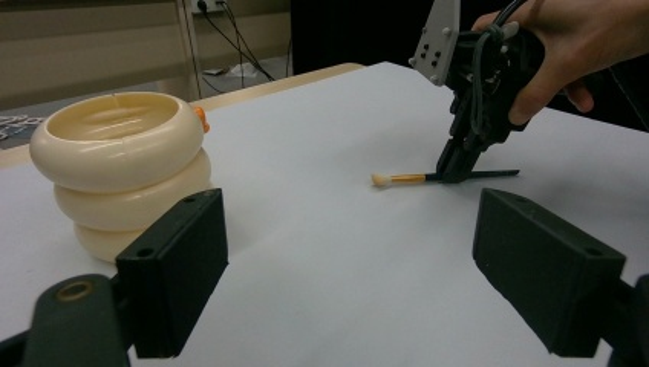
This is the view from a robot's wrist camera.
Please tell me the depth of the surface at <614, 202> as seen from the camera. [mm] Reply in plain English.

From the viewpoint of this photo, the surface at <614, 202> is 327 millimetres away.

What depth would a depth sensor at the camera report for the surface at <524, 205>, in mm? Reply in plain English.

From where the picture was taken, the surface at <524, 205> is about 85 millimetres away.

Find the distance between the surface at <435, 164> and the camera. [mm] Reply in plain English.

Seen from the camera, the surface at <435, 164> lies at a depth of 374 millimetres.

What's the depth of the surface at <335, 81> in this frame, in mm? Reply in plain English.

The surface at <335, 81> sits 589 millimetres from the camera.

